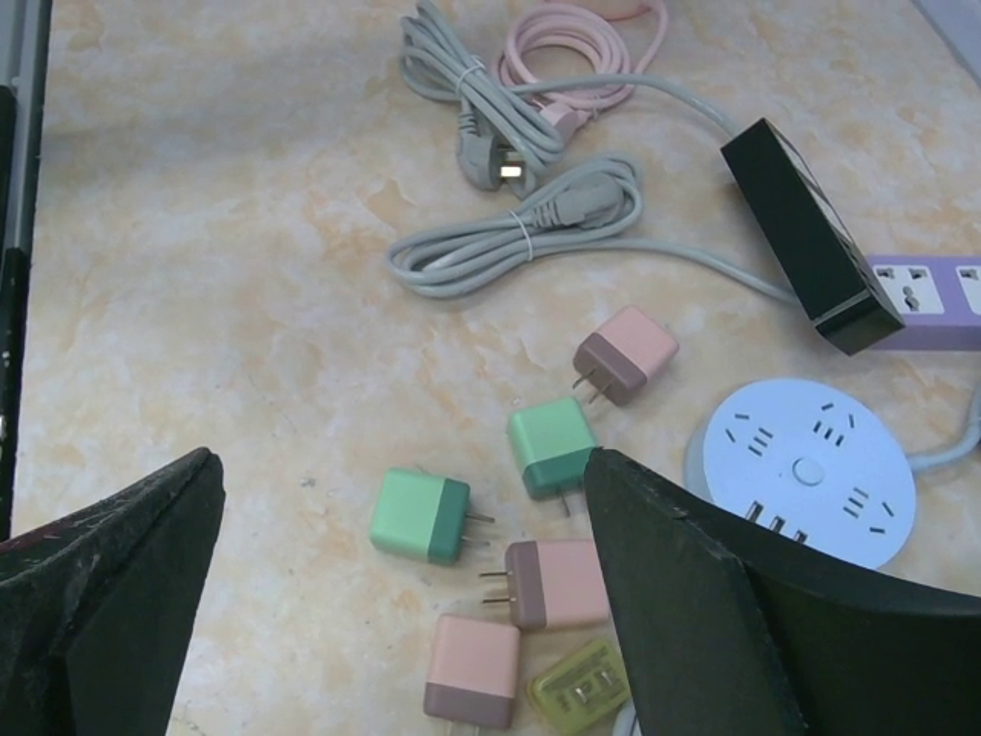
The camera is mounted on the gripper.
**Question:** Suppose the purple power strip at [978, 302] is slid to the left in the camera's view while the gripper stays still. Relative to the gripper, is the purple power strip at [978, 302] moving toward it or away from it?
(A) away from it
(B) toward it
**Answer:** (B) toward it

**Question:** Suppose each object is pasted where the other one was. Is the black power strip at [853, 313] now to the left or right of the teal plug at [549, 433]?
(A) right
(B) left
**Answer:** (B) left

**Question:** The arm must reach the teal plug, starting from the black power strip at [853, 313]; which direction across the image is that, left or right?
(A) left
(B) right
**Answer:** (A) left

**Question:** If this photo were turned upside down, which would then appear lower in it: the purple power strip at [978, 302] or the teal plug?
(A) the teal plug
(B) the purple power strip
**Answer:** (B) the purple power strip

